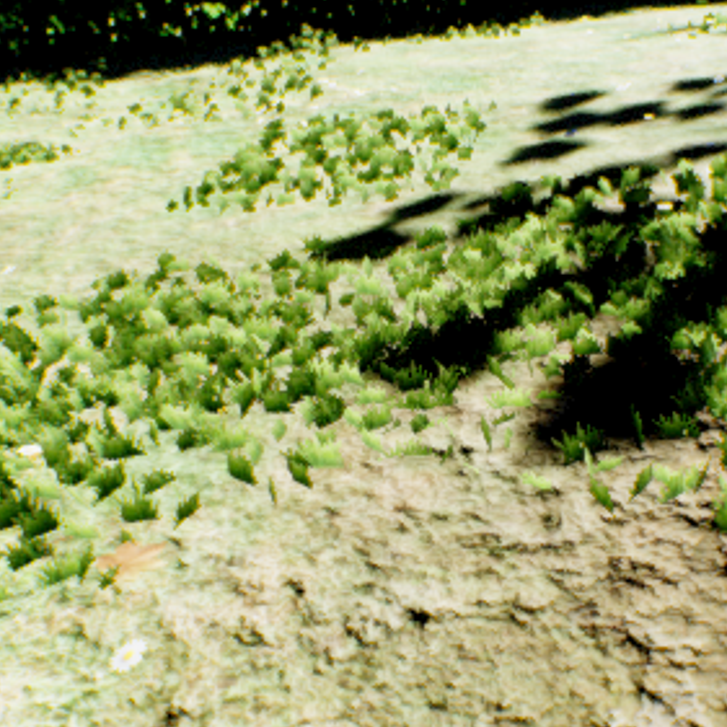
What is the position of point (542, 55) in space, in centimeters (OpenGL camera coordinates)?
(144, 241, -654)

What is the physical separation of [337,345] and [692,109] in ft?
9.47

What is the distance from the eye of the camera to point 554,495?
1803 mm

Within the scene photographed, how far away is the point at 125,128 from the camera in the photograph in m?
7.05

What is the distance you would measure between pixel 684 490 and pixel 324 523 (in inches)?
31.2

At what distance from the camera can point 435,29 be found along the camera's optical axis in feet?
27.4

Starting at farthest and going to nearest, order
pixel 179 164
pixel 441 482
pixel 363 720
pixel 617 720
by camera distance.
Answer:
pixel 179 164
pixel 441 482
pixel 363 720
pixel 617 720

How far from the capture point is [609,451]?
1892 millimetres

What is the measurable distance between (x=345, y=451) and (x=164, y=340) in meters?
0.97

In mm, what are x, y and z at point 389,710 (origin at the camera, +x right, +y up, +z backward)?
(48, -580, -1354)

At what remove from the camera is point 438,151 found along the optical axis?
4.48m

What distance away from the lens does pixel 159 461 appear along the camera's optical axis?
2246 millimetres

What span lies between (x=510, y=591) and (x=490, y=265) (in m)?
1.62

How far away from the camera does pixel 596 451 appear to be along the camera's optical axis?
6.22ft

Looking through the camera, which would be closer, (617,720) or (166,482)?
(617,720)

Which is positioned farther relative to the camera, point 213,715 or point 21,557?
point 21,557

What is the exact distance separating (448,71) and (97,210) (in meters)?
3.07

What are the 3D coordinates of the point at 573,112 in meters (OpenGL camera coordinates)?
(1.25, 1.46, -4.83)

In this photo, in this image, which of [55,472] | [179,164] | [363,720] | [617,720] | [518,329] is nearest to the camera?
[617,720]

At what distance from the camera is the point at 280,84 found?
7.25 m

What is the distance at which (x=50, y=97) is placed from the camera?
8.57 metres

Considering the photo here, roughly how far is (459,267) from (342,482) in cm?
125

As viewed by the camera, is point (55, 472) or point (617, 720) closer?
point (617, 720)
